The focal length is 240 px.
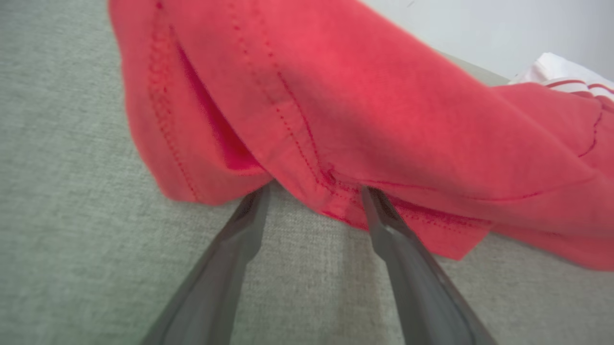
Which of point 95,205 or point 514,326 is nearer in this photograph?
point 95,205

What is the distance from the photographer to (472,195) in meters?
0.078

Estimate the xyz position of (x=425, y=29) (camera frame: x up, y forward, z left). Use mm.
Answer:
(304, 447, -232)

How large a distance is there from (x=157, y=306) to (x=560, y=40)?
75.9 cm

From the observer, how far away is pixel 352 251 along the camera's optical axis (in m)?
0.101

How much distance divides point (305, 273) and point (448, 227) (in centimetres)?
7.3

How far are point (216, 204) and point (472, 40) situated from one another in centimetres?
60.4

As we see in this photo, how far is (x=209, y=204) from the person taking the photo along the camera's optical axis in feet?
0.294

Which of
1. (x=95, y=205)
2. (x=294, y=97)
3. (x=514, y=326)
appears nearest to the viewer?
(x=294, y=97)

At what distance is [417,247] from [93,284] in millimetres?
105

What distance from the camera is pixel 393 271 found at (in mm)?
75

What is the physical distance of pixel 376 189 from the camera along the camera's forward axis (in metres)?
0.101

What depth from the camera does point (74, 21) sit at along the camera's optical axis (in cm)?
12.2

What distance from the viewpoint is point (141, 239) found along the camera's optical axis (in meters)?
0.081

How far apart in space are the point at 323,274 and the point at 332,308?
0.013m

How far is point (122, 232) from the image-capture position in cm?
8.0

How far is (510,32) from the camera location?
1.449 ft

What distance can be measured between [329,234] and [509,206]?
0.069m

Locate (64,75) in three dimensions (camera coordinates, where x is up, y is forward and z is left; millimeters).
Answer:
(51, 102, 115)

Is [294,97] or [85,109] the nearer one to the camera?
[294,97]

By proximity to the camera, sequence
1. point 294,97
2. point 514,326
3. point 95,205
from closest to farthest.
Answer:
1. point 294,97
2. point 95,205
3. point 514,326

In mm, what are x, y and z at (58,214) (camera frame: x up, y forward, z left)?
(-11, 77, 88)

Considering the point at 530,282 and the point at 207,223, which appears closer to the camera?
the point at 207,223
